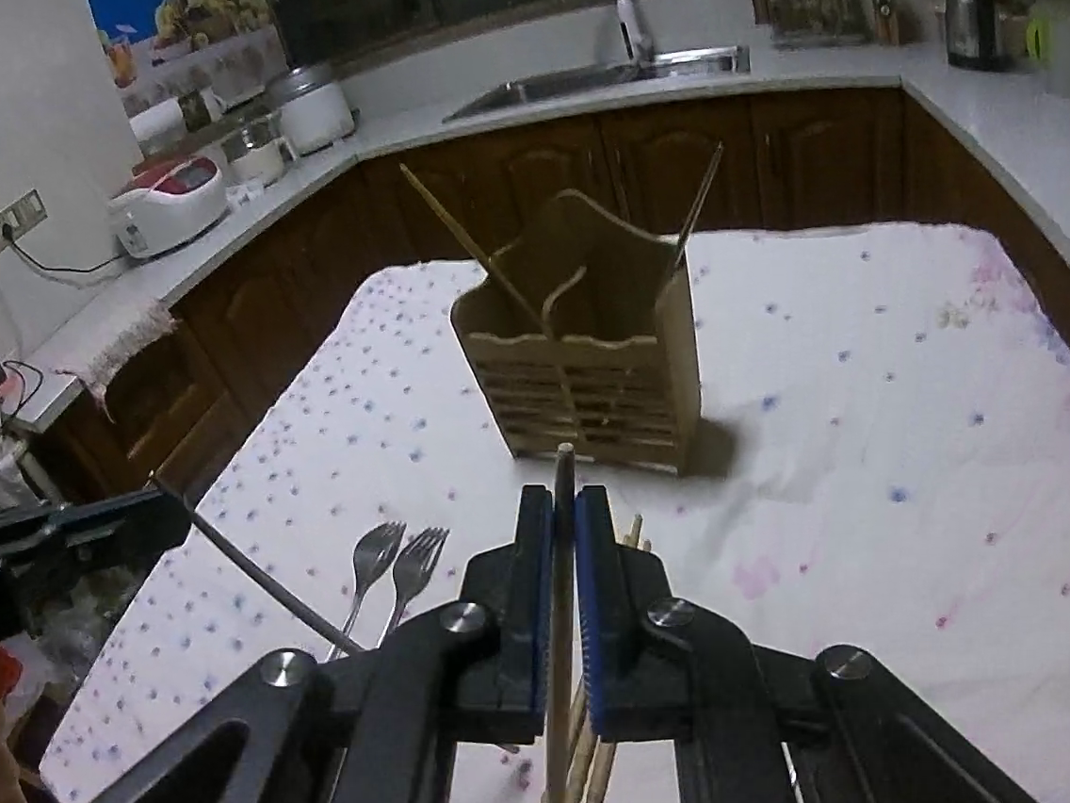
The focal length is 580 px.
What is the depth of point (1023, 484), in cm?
26.1
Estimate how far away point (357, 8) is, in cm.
188.1
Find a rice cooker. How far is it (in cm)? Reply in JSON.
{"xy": [169, 201], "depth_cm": 107.9}
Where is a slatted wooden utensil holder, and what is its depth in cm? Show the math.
Pixel: (577, 333)
Edges: (564, 190), (581, 455)
Span in the image = √((581 - 564)² + (455 - 190)²) = 266 px
Real span ≈ 17.0 cm
Distance from the camera = focal length × real span / span in the image = 580 × 17.0 / 266 = 37.1 cm
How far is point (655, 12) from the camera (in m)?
1.489
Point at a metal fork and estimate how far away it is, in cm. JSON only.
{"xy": [379, 546], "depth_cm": 36.8}
